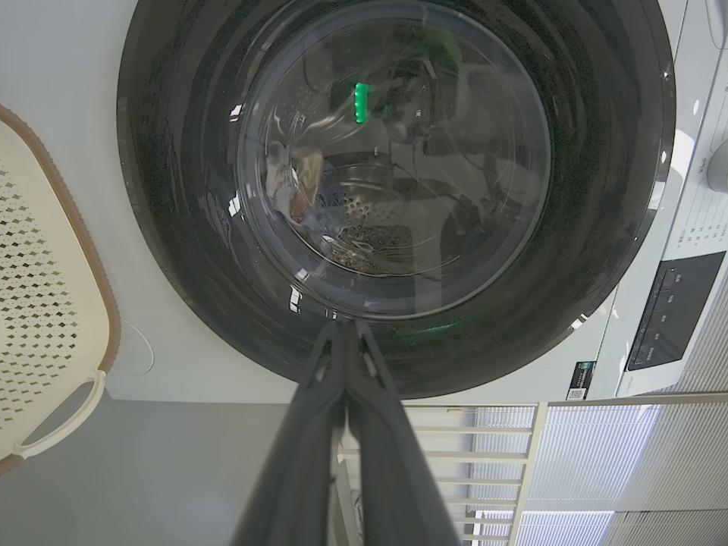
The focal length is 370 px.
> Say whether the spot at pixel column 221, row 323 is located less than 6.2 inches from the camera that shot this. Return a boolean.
False
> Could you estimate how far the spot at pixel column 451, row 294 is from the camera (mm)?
410 millimetres.
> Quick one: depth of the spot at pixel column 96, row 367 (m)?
0.391 metres.
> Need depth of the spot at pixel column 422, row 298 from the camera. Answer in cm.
42.0 centimetres.
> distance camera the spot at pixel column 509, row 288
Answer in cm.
37.5 centimetres.
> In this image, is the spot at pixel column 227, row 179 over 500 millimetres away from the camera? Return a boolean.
False
